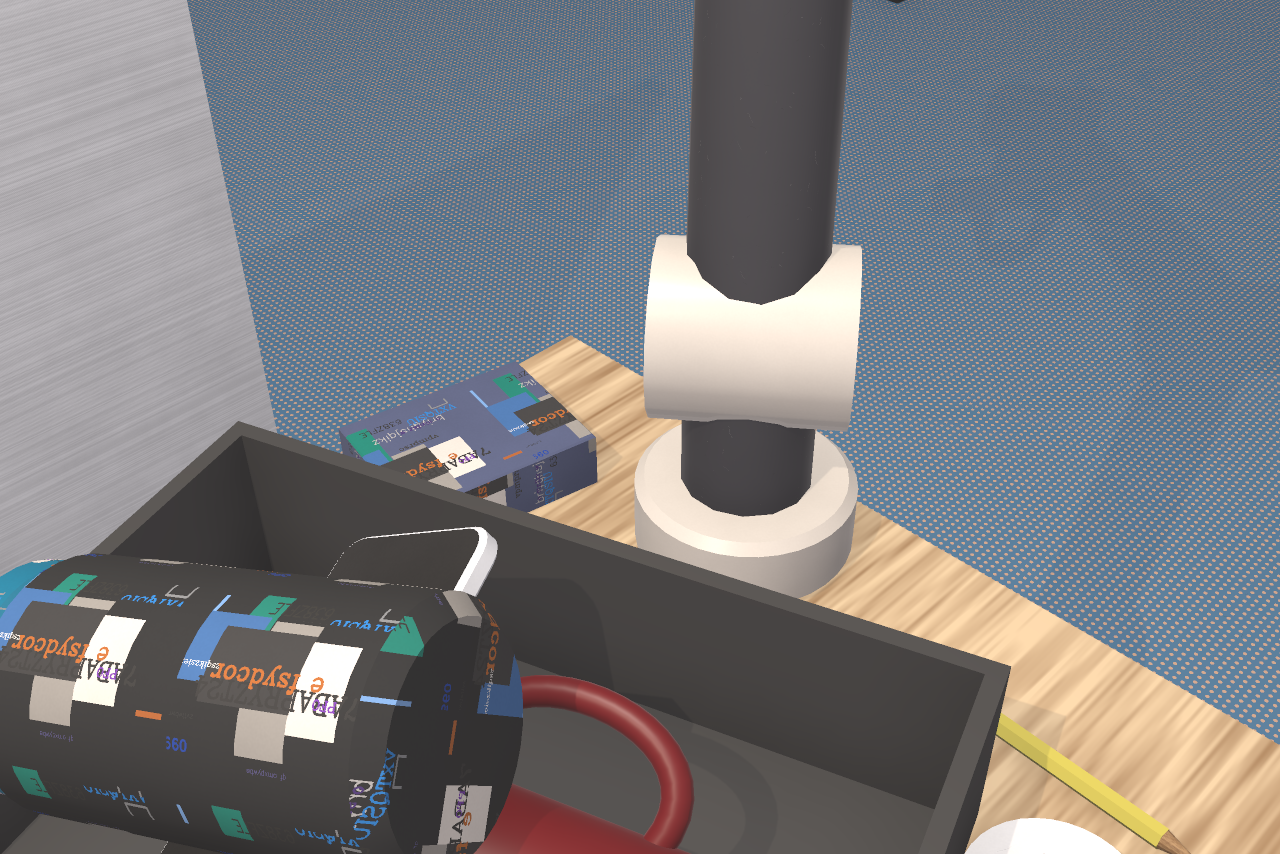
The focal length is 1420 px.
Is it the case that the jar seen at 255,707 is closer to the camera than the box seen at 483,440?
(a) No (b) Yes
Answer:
(b)
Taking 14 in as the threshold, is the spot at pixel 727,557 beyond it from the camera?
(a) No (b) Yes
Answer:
(b)
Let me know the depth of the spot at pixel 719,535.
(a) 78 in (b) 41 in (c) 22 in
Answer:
(c)
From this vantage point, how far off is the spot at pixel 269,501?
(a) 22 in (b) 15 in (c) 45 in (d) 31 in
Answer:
(a)
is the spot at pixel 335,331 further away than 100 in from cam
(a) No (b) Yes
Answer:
(a)
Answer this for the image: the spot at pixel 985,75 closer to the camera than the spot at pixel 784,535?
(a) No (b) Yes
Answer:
(a)
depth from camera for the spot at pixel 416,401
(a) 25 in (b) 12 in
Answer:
(a)
